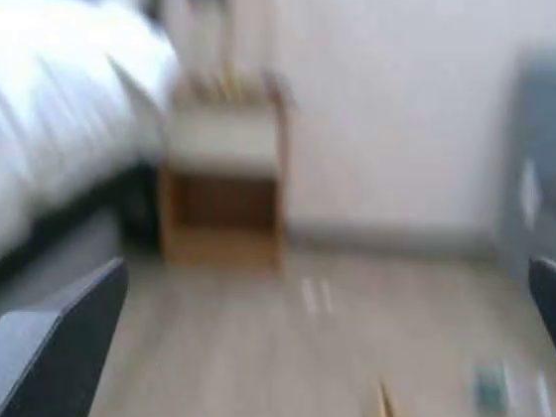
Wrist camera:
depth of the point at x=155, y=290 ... 1.5 m
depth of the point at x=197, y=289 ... 1.5 m
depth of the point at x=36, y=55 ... 0.9 m
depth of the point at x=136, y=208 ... 1.7 m
